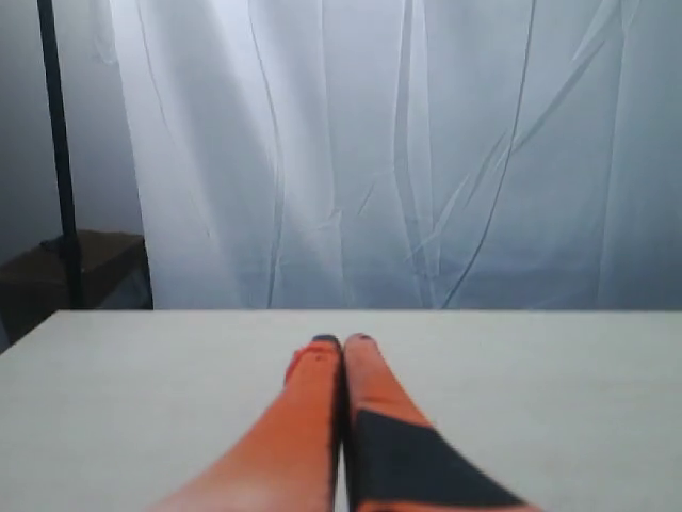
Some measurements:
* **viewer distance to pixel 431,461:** 7.1 centimeters
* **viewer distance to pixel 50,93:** 76.4 centimeters
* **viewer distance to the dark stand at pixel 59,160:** 78.7 centimeters
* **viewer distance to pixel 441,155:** 79.6 centimeters
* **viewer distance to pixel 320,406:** 8.5 centimeters
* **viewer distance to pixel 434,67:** 75.1 centimeters
